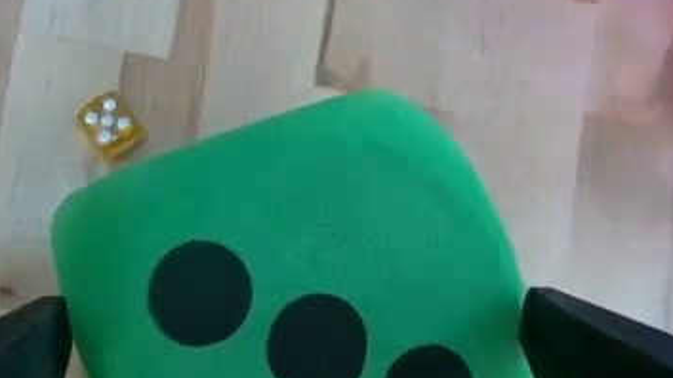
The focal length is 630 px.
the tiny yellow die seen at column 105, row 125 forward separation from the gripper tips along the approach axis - 7.1 cm
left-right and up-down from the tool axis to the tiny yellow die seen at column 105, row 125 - 5.0 cm to the left / 2.1 cm up
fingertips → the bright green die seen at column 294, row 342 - 0.8 cm
